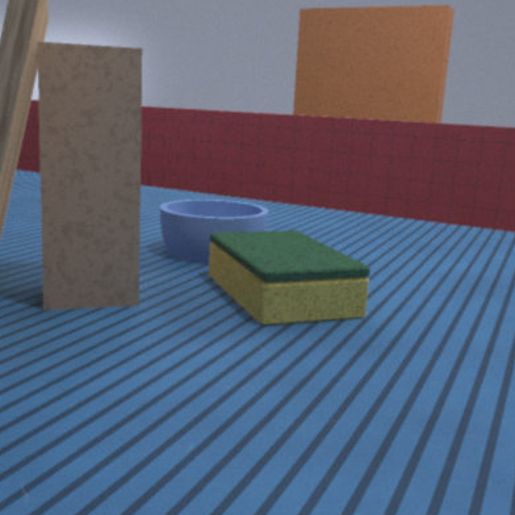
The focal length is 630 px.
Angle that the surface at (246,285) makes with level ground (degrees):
90
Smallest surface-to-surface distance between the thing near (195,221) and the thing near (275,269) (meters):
0.022
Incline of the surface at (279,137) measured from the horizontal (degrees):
90
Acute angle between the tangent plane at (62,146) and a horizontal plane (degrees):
90
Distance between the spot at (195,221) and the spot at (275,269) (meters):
0.128
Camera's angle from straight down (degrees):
76
